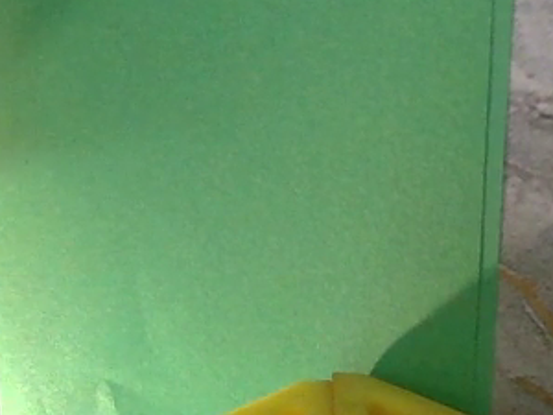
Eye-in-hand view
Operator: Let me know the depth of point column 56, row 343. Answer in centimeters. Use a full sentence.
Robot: Along the camera's viewing axis, point column 56, row 343 is 14.2 centimeters out.
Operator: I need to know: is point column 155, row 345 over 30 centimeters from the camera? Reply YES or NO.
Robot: NO.
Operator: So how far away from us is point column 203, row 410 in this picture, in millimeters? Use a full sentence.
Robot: From the viewpoint of this photo, point column 203, row 410 is 117 millimeters away.
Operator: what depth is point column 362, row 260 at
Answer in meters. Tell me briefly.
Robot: The depth of point column 362, row 260 is 0.090 meters.
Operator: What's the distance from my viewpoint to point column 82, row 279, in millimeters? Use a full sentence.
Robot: From the viewpoint of this photo, point column 82, row 279 is 131 millimeters away.
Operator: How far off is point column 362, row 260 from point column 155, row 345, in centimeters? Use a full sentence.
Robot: In the real scene, point column 155, row 345 and point column 362, row 260 are separated by 4.6 centimeters, point to point.
